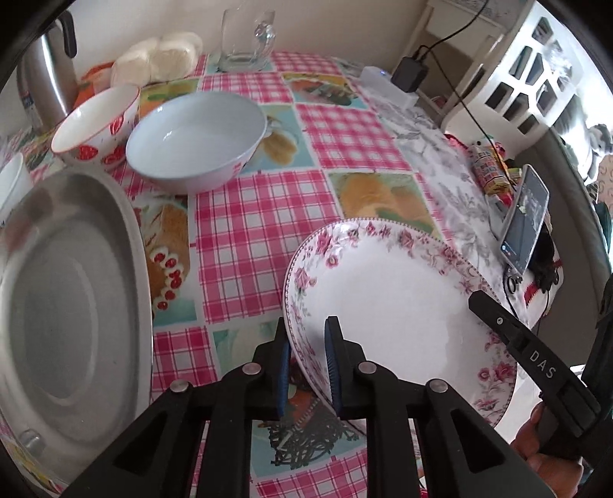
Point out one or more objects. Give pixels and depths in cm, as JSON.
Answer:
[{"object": "floral plate", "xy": [387, 303], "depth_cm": 16.0}]

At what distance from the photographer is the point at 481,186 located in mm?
321

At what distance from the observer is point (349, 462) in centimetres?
13.1

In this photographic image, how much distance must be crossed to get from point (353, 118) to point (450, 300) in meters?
0.26

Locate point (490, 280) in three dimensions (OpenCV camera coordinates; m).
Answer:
(0.235, 0.022, 0.231)

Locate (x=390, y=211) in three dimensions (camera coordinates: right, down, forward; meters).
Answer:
(0.086, -0.053, 0.224)

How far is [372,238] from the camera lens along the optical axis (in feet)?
0.59

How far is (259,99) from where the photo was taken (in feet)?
0.81

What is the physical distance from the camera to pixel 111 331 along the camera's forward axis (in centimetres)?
11.0

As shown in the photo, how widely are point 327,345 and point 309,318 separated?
0.03 metres

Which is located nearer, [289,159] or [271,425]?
[271,425]

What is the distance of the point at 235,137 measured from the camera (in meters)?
0.18

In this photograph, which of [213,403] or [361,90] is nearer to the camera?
[213,403]

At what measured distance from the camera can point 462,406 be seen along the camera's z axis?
0.167 feet

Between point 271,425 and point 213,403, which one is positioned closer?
point 213,403

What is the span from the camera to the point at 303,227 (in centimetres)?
19.4

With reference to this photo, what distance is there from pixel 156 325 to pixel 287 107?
28.0 cm

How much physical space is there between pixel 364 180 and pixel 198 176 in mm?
168
